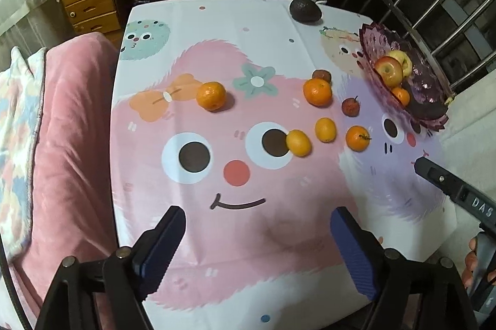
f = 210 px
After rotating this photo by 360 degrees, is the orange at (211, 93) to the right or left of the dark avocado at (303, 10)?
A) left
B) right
A

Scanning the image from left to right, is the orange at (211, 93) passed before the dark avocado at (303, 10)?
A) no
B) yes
B

